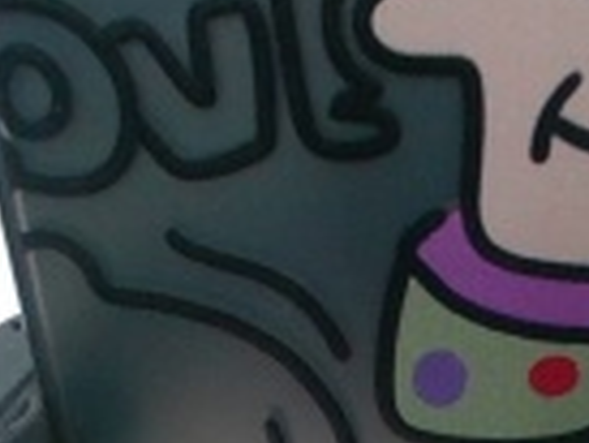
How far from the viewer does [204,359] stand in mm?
65

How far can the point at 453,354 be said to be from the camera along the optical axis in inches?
2.41

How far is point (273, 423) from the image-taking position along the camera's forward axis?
0.215ft

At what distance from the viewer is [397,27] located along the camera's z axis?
0.179 ft

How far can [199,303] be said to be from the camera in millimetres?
63

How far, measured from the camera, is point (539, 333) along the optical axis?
2.35 inches

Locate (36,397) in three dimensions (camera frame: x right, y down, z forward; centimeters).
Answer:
(-1.9, 1.3, 7.2)

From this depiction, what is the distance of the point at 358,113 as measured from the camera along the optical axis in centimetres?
5.7

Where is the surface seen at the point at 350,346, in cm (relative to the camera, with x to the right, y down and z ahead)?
(0.4, 0.8, 6.2)

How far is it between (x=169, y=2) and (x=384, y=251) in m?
0.02

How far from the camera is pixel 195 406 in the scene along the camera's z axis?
6.6 cm

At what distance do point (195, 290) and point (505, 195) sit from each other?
0.02m

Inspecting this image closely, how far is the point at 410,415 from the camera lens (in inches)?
2.50

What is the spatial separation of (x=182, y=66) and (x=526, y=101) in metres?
0.02

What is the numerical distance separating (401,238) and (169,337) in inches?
0.69

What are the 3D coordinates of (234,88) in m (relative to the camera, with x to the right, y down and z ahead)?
(-0.003, -0.008, 0.058)
